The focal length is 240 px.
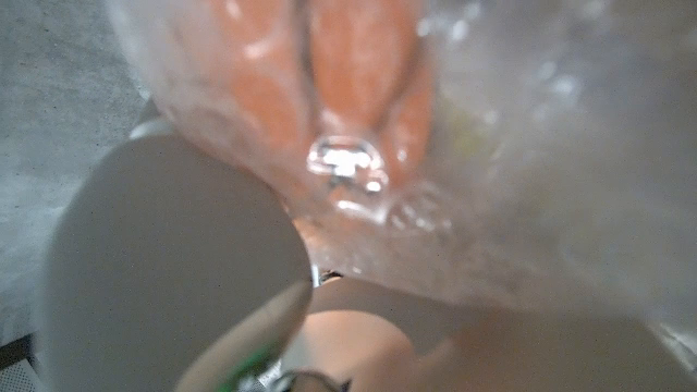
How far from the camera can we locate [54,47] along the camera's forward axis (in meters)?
0.58
